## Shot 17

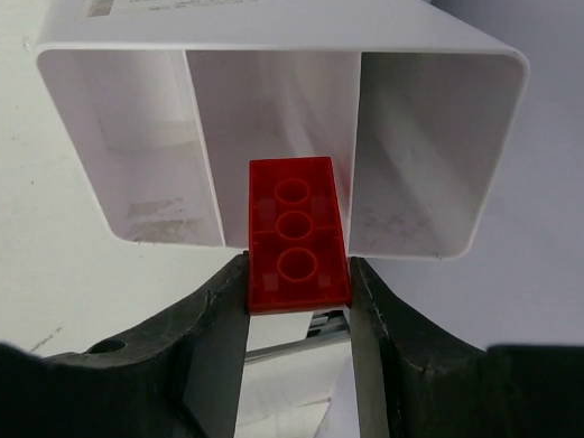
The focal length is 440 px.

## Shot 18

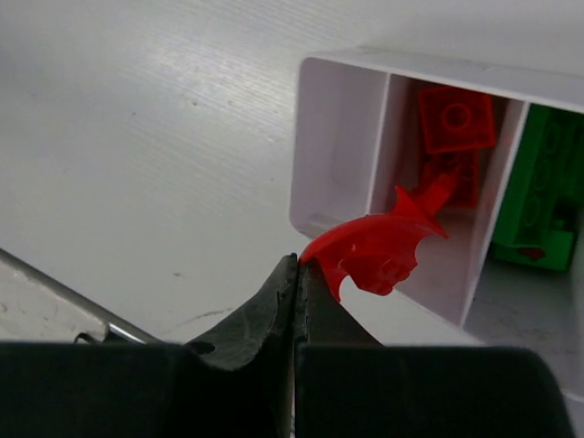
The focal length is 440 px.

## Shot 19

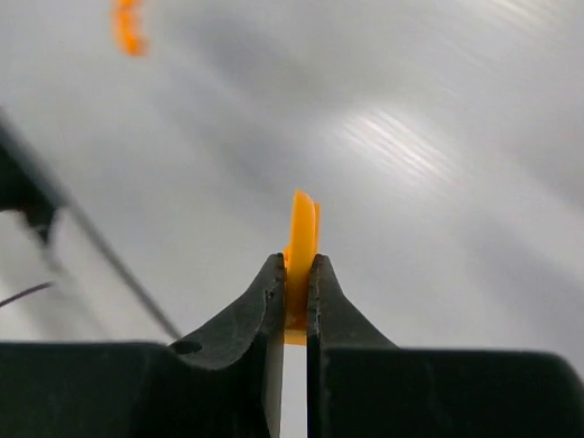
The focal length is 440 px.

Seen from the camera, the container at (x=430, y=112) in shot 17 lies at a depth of 7.4 inches.
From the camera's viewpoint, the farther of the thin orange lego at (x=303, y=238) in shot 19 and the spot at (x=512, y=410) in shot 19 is the thin orange lego at (x=303, y=238) in shot 19.
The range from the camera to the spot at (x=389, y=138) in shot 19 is 10.4 inches.
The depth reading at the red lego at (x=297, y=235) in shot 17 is 5.8 inches.
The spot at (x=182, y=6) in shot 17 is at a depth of 6.5 inches.
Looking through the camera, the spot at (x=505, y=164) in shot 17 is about 9.8 inches away.
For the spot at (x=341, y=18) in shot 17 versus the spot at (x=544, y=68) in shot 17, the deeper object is the spot at (x=544, y=68) in shot 17.
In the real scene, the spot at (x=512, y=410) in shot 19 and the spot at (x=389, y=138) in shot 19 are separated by 9.7 inches, point to point.
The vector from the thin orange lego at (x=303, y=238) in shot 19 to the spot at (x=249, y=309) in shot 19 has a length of 1.8 inches.
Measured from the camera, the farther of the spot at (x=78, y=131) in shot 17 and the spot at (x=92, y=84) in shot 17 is the spot at (x=92, y=84) in shot 17.
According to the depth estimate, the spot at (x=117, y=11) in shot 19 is 14.9 inches from the camera.
